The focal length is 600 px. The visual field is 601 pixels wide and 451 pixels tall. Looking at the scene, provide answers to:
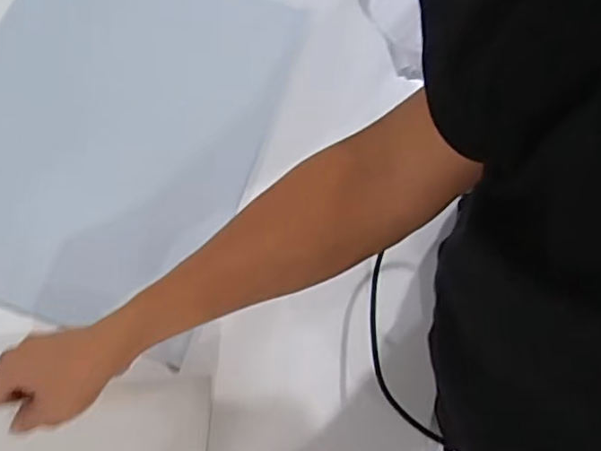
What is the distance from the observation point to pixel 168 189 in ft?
2.197

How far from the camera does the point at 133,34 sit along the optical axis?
27.69 inches

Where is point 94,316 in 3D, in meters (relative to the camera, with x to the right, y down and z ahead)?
(-0.210, 0.091, 0.613)

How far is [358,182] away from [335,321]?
242mm

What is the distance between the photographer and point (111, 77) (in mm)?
690

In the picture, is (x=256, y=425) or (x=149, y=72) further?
(x=149, y=72)

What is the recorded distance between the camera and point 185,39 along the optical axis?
71.8 cm

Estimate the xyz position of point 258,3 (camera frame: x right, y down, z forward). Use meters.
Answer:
(-0.053, -0.283, 0.746)

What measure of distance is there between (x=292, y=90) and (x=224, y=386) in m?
0.351

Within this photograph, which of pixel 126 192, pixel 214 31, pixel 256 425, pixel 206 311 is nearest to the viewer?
pixel 206 311

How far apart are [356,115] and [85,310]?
0.374 metres

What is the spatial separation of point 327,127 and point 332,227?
319mm

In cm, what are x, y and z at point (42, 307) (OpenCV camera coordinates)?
(-26.0, 8.2, 60.3)

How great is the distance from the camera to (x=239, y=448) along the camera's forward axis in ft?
1.927

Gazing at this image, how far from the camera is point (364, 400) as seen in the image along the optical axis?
608 millimetres

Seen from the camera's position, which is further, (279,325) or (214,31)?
(214,31)

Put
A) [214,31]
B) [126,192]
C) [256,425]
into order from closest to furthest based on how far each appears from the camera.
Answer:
[256,425]
[126,192]
[214,31]

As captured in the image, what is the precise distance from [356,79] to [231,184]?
202mm

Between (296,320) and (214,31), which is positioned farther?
(214,31)

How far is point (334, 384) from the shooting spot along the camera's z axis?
60.8 centimetres

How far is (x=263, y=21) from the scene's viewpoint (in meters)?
0.741

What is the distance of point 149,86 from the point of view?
0.698 metres

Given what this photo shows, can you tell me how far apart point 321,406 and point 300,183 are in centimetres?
27.3
